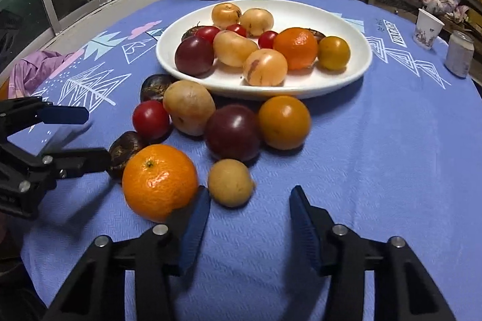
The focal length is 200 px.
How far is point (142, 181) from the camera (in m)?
0.09
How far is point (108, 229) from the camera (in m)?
0.11
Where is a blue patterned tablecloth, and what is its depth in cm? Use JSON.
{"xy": [401, 138], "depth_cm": 15.3}
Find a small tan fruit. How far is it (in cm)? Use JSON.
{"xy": [230, 183], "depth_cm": 11.3}
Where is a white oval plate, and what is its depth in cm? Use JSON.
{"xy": [351, 32], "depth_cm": 22.0}
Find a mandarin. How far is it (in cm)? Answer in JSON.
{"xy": [159, 181], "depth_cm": 9.5}
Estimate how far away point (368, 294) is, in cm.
8.2
